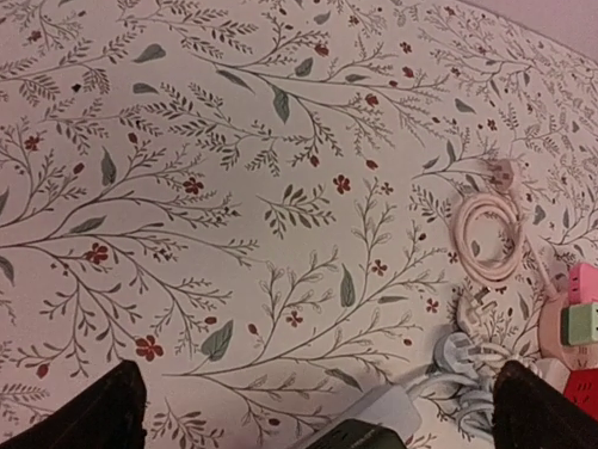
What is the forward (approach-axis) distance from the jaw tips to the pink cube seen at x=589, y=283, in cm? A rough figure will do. 23 cm ahead.
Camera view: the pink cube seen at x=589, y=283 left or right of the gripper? It's right for the pink cube seen at x=589, y=283.
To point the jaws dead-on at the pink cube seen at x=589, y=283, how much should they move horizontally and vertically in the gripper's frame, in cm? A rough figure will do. Shift 30 cm to the right and 17 cm down.
